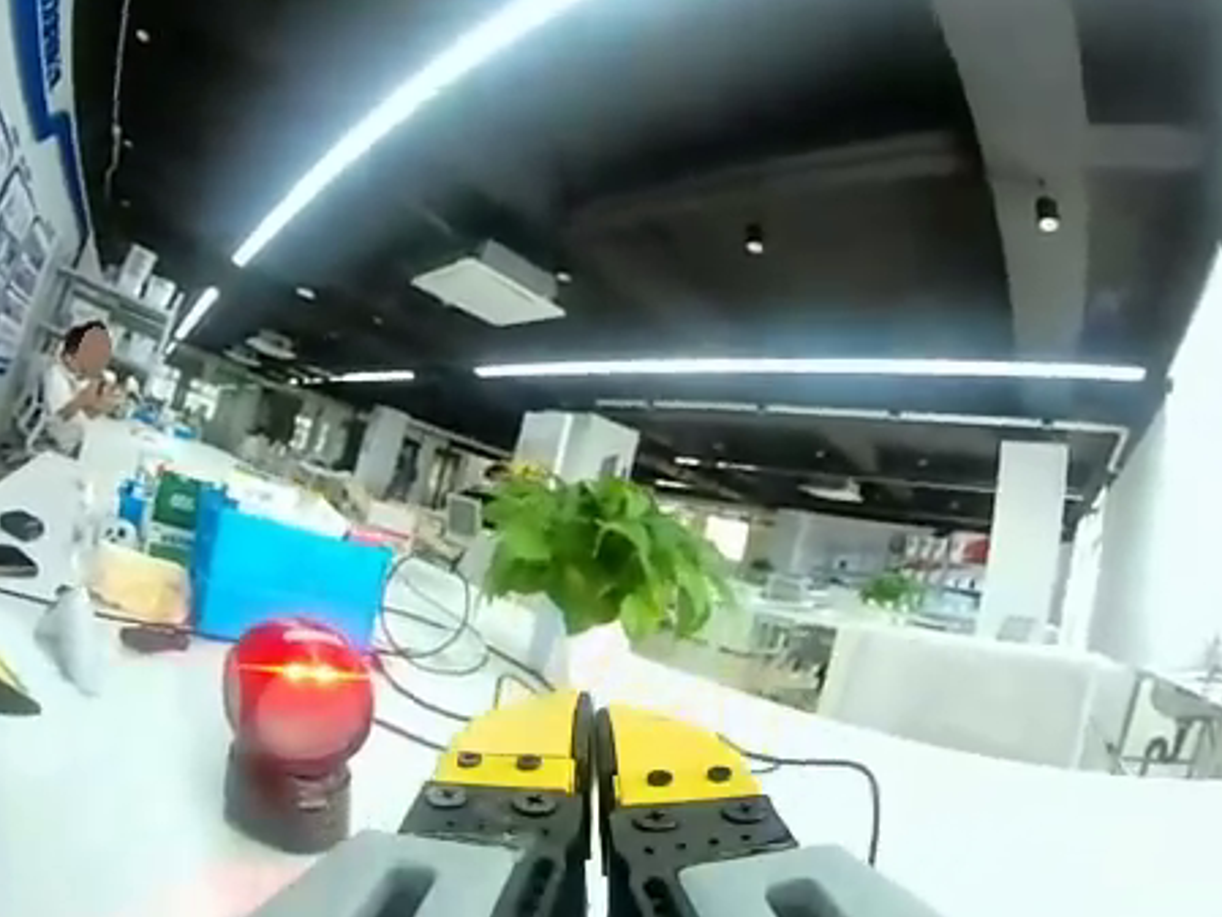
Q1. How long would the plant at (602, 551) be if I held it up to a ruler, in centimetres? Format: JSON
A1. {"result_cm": 31.1}

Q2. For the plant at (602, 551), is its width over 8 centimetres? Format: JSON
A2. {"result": true}

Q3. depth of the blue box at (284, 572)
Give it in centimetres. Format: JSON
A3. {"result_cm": 53.0}

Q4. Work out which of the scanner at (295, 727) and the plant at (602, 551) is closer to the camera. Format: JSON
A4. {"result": "scanner"}

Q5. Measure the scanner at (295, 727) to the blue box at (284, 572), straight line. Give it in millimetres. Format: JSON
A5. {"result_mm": 344}

